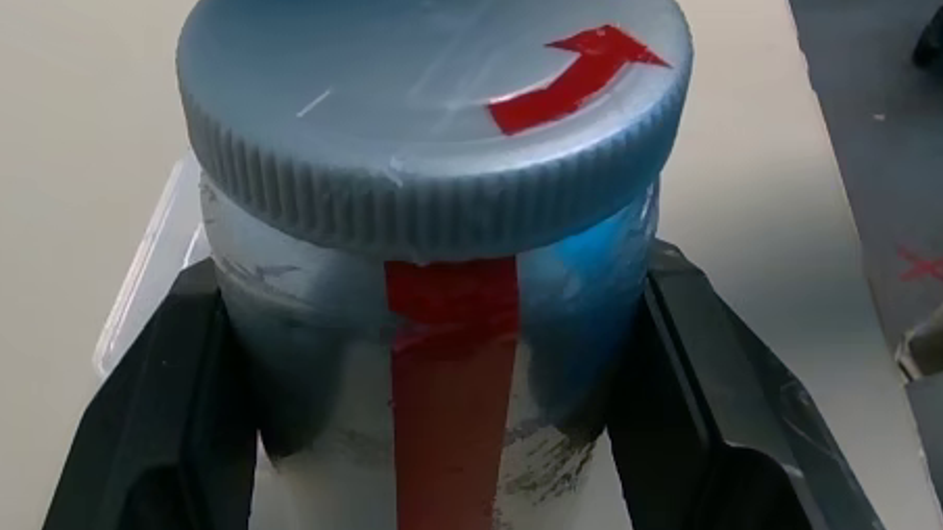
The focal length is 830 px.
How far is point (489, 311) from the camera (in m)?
0.08
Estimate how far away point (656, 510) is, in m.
0.09
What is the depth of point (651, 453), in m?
0.09
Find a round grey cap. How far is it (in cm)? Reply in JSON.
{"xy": [420, 90], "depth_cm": 7.7}
